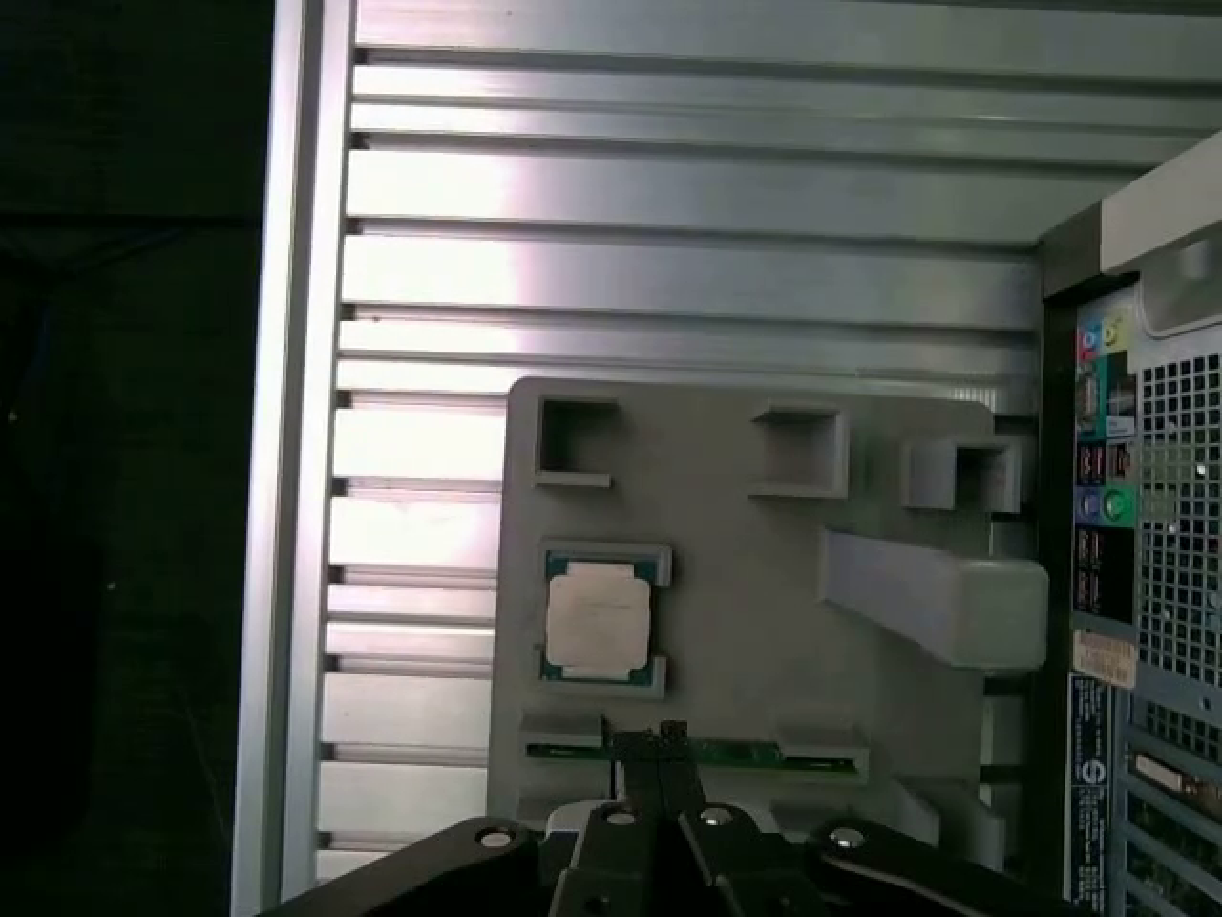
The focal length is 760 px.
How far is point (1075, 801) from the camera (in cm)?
32.3
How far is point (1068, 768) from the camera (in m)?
0.32
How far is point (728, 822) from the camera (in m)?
0.11
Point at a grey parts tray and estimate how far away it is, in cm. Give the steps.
Position in the image: (676, 516)
Edge pixels: (760, 810), (781, 392)
Size in the image = √((781 − 760)² + (810 − 392)²) = 419 px
Real size ≈ 18.3 cm
Distance = focal length × real size / size in the image = 760 × 18.3 / 419 = 33.2 cm
